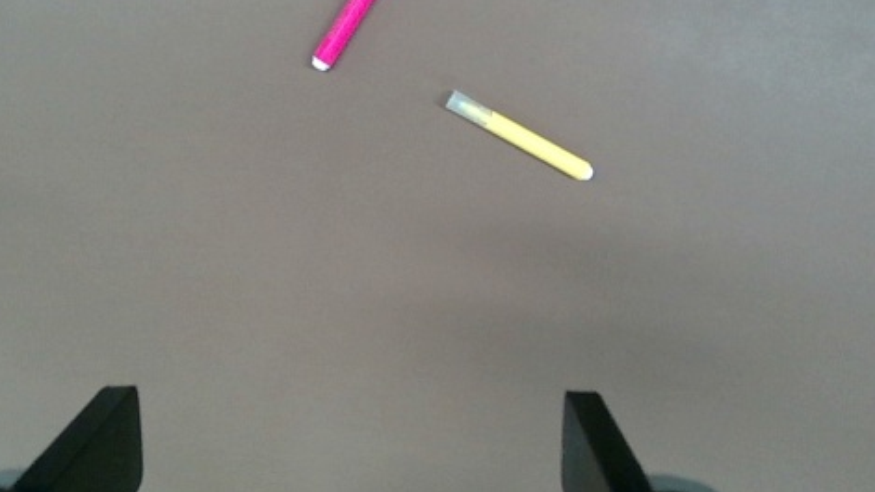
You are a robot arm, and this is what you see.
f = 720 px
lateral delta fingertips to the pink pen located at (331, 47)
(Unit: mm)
left: 43 millimetres

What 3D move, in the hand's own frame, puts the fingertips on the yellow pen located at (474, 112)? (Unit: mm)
right: 68 millimetres, then up: 40 millimetres, then forward: 414 millimetres

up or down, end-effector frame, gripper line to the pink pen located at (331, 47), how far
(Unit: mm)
up: 91 millimetres

